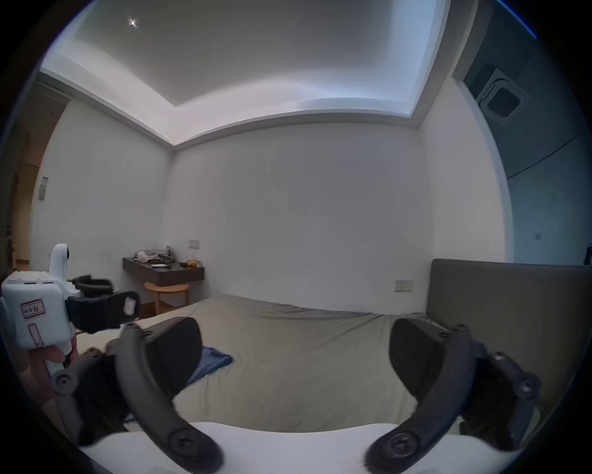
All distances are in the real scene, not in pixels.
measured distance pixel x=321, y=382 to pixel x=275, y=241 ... 1223 millimeters
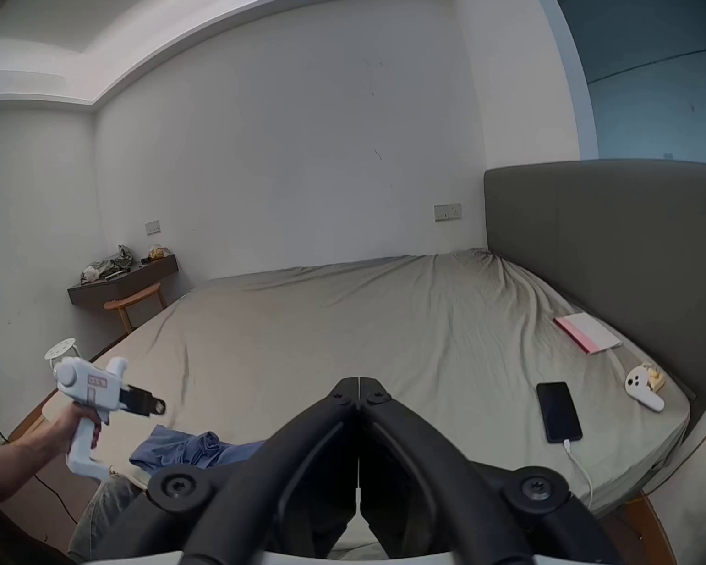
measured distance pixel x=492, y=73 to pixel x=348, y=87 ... 846 millimeters
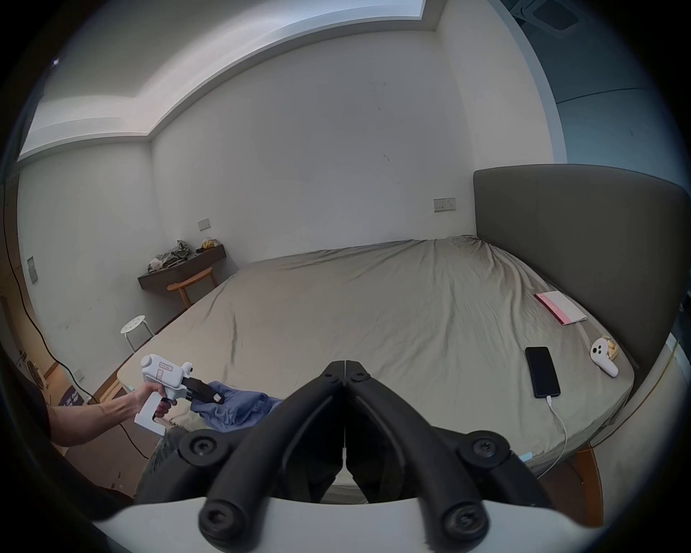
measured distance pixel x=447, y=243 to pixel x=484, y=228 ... 311 millimeters
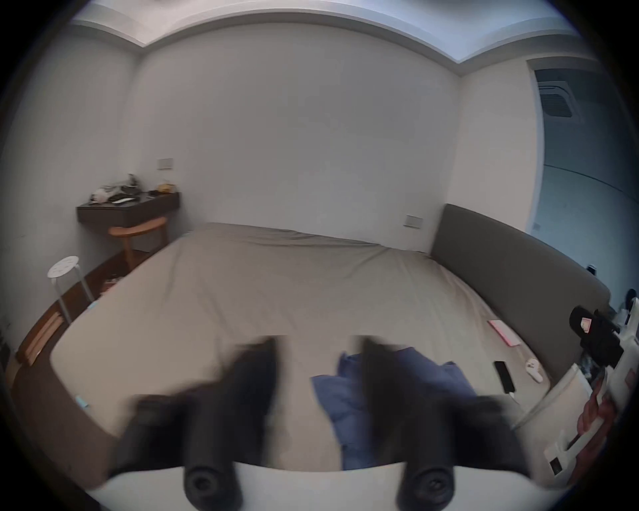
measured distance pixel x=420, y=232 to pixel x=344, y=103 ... 1225 millimeters
